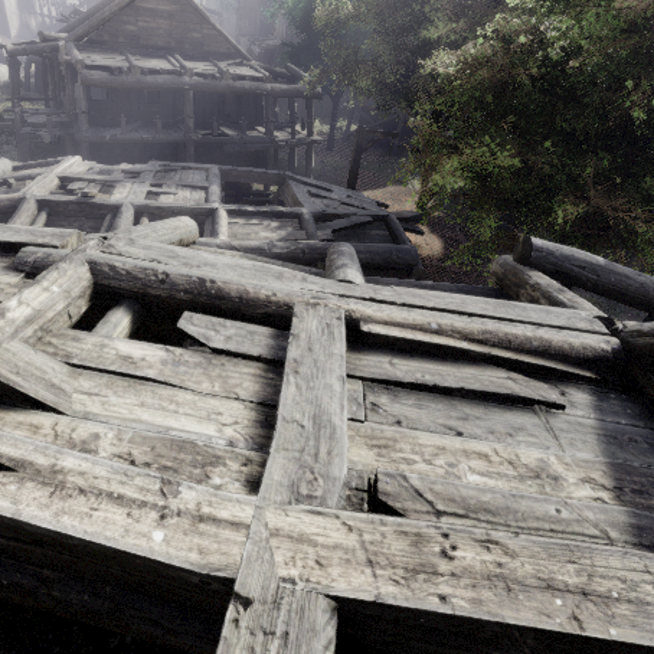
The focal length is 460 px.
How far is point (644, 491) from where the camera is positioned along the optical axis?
2.65 meters

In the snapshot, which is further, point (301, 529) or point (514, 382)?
point (514, 382)

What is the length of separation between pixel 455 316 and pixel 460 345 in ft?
1.00

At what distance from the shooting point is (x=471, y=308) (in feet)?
13.0

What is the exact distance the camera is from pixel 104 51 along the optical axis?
1919 cm

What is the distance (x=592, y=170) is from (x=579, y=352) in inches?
268

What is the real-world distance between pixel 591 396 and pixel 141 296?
134 inches

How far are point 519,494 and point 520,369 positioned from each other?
55.0 inches

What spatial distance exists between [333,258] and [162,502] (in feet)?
12.6

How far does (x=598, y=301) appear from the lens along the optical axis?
18937mm

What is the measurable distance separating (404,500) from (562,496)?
896mm

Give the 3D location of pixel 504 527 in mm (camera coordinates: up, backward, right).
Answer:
(-912, -2204, 794)

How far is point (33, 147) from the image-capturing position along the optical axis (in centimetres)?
2437

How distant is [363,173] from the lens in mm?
30897

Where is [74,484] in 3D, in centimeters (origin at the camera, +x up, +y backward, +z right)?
(-68, -186, -108)

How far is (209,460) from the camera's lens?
7.38 ft

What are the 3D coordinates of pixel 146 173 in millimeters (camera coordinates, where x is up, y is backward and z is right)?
(4598, -13256, -5433)

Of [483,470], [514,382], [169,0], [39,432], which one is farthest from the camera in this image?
[169,0]

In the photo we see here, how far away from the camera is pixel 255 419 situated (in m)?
2.66

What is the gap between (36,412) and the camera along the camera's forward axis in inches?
93.2

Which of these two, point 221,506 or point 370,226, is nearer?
point 221,506

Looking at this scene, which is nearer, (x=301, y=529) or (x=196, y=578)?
(x=196, y=578)

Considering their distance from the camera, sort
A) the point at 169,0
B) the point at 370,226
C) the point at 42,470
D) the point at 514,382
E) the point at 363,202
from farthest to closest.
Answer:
the point at 169,0
the point at 363,202
the point at 370,226
the point at 514,382
the point at 42,470
